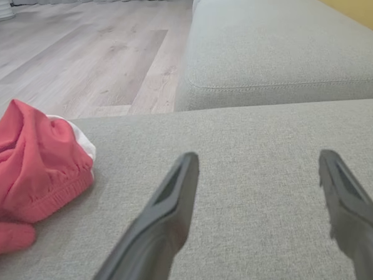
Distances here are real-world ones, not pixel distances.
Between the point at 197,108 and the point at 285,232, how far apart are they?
40.6 centimetres

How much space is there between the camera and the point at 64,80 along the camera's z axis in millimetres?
1660

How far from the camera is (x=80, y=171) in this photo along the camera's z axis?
11.66 inches

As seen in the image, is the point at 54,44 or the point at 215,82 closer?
the point at 215,82

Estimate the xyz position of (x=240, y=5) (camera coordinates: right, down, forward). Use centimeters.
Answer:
(19.7, -49.7, 110.0)

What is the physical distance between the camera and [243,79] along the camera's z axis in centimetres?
59.6

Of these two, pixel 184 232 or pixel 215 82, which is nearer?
pixel 184 232

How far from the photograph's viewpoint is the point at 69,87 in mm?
1569

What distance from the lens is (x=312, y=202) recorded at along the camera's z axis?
0.813 ft

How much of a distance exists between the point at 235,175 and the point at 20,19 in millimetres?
3333

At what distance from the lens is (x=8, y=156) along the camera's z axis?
0.291m

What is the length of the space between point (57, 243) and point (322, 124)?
0.296 meters

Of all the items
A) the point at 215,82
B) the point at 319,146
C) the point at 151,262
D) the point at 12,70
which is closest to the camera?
the point at 151,262

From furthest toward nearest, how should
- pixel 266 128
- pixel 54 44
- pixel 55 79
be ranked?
pixel 54 44 > pixel 55 79 > pixel 266 128

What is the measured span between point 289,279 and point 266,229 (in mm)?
44

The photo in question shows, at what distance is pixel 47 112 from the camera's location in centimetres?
135.8

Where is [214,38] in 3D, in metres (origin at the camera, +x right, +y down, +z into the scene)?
(0.072, -0.260, 0.783)

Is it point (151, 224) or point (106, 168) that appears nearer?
point (151, 224)

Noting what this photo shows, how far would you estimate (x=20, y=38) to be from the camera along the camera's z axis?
2.486 m

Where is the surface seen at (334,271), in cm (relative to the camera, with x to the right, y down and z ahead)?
(10.1, 9.2, 19.5)

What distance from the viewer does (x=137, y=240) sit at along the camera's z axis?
7.4 centimetres

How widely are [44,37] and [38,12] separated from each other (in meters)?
1.117

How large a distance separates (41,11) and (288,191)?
12.250ft
